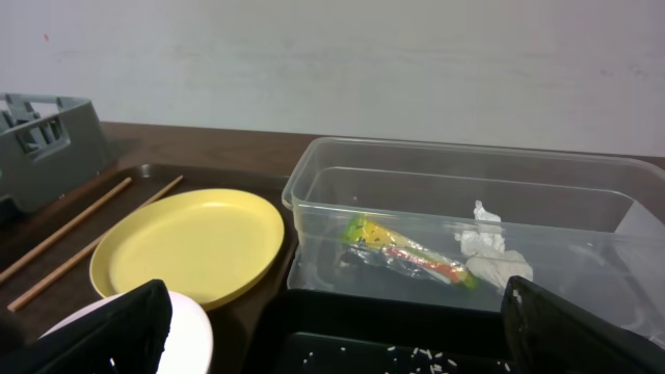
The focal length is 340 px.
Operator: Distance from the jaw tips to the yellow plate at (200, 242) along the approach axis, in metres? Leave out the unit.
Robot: 0.231
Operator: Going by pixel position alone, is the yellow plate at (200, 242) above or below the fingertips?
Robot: above
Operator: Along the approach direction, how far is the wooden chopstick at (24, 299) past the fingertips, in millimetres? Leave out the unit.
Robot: 155
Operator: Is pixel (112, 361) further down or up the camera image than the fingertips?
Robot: down
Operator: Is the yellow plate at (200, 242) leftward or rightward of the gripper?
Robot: left
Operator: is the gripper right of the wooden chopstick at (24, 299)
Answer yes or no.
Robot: yes
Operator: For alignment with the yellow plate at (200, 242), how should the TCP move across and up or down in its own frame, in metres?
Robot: 0.141 to the left / 0.135 down
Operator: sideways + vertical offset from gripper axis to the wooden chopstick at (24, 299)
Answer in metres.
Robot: 0.273 to the left / 0.145 down
